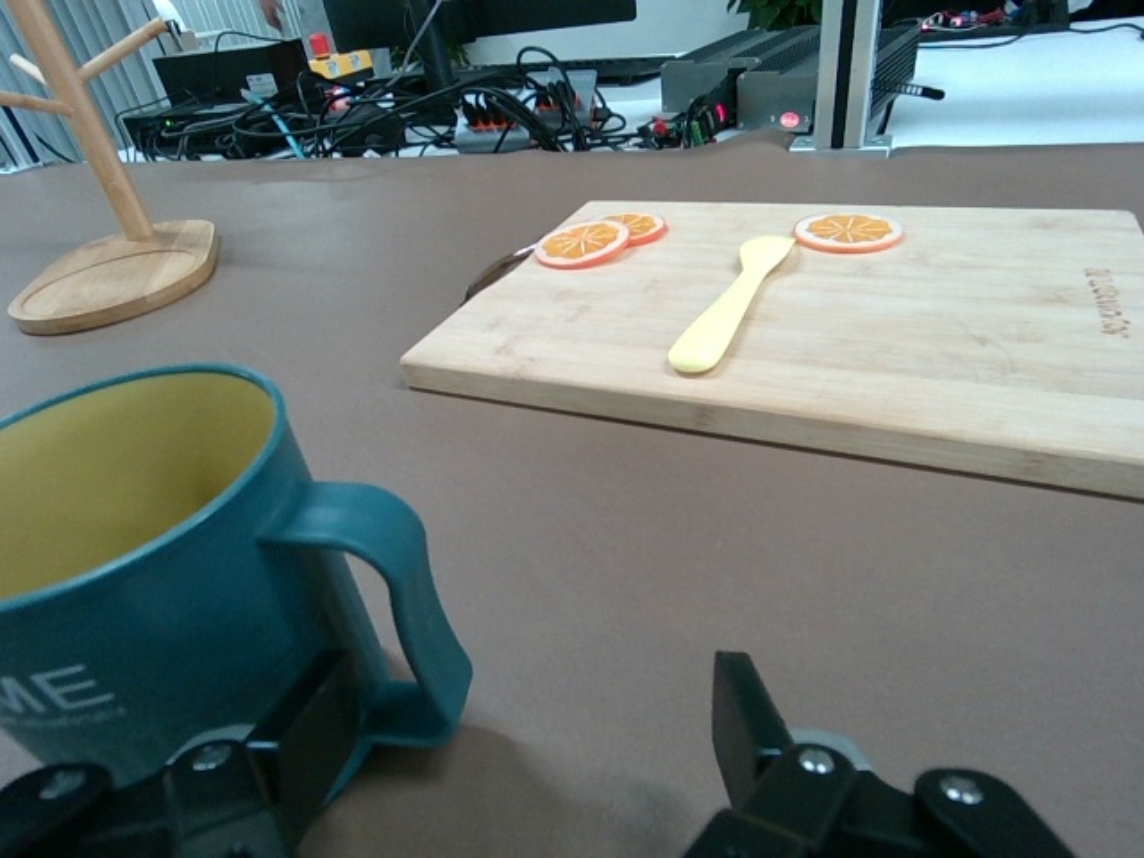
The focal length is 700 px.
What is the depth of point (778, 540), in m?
0.232
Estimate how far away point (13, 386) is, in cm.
41.1
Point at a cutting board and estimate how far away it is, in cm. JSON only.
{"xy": [975, 347], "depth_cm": 28.7}
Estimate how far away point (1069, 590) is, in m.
0.201
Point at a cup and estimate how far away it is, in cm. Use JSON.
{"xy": [176, 580], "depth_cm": 12.4}
